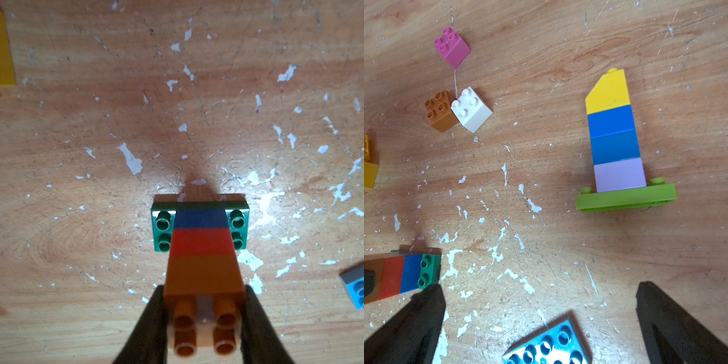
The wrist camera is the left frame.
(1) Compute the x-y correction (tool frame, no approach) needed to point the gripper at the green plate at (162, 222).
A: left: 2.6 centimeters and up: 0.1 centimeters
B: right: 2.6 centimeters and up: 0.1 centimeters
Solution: A: left: 2.6 centimeters and up: 0.1 centimeters
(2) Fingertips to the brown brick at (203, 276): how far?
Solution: 1.6 centimeters
